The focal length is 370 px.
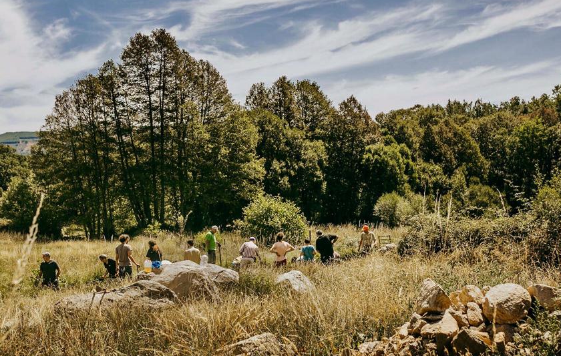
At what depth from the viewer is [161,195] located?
88.2ft

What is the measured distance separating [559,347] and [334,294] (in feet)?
8.69

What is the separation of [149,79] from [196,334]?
24900 millimetres

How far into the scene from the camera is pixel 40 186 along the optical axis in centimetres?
3027

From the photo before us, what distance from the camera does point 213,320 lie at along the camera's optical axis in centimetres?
431

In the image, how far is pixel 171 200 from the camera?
29318mm

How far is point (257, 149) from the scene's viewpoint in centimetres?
3400

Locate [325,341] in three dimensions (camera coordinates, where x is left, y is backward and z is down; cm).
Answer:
(-48, -397, 175)

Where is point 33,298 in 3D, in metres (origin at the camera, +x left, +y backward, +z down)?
(5.35, -7.77, 2.60)

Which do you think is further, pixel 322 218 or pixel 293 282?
pixel 322 218

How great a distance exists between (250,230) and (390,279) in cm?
1270

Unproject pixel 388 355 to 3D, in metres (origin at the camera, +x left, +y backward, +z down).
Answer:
(-0.95, -3.29, 1.56)

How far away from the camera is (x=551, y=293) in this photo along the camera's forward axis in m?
3.85

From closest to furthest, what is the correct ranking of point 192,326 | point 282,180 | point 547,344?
1. point 547,344
2. point 192,326
3. point 282,180

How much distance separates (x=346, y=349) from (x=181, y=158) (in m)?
25.3

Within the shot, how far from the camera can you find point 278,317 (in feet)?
15.1

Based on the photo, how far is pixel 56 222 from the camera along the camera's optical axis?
31.1m

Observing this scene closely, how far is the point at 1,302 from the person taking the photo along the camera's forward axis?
19.1 feet

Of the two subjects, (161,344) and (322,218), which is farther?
(322,218)

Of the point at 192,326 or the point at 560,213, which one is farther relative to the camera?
the point at 560,213

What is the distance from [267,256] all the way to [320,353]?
10.4m

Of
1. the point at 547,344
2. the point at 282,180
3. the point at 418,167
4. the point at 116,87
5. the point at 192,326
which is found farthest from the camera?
the point at 418,167

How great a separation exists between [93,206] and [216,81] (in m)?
14.3
